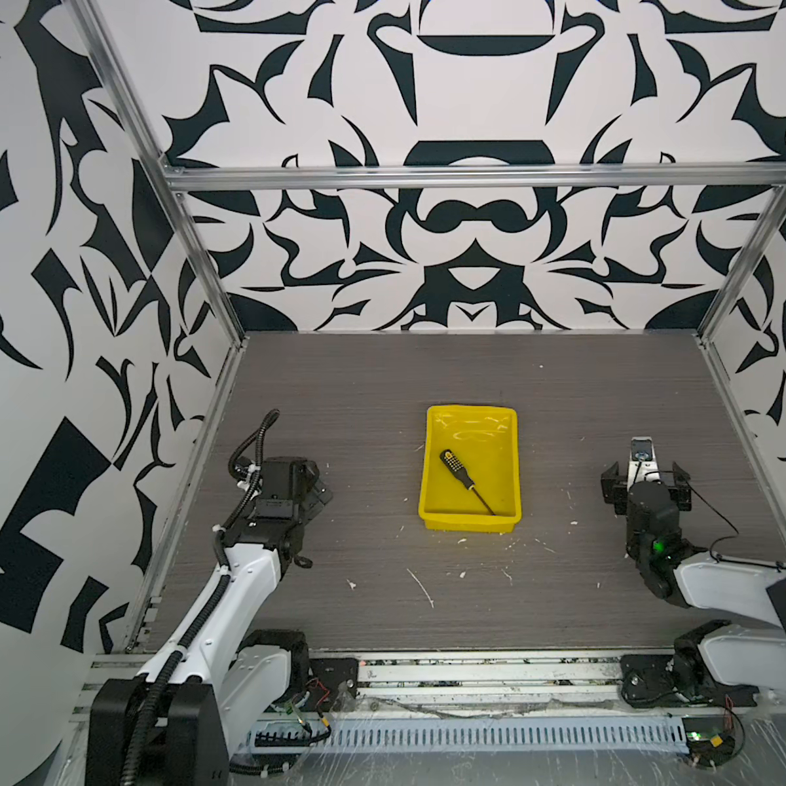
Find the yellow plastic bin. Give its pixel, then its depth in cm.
(470, 481), 95.8 cm
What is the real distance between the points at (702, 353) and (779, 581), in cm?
84.5
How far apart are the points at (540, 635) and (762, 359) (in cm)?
75.0
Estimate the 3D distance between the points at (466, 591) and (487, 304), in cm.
66.8
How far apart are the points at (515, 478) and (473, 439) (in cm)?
16.7
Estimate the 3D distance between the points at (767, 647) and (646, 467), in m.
0.278
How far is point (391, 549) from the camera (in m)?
0.892
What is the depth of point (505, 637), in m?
0.802
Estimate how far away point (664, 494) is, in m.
0.696
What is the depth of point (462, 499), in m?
0.947
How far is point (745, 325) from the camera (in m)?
1.128
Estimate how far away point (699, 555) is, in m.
0.664
